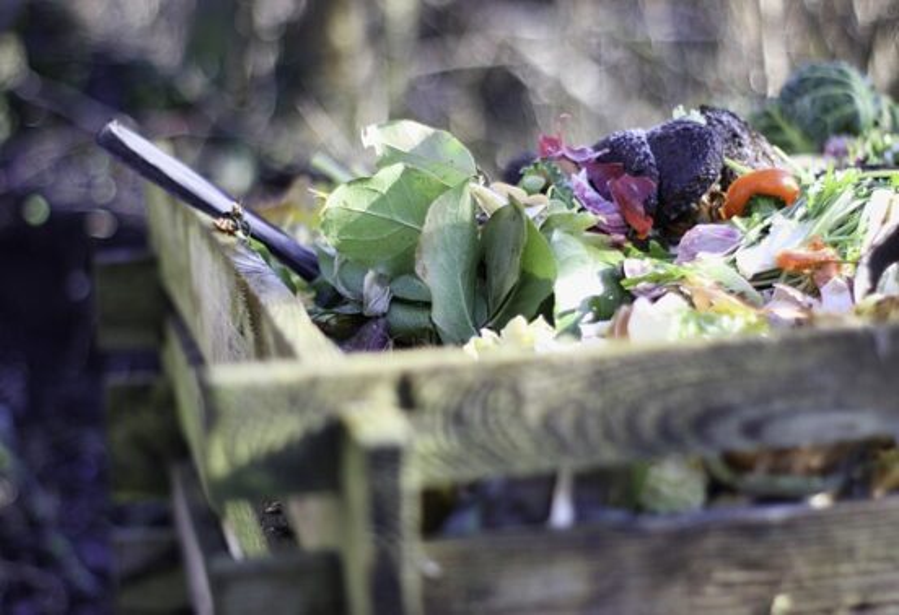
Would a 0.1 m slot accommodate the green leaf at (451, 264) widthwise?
Yes
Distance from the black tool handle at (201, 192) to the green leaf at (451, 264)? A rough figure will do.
0.3 m
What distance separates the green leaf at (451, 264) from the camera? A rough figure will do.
1.6 m
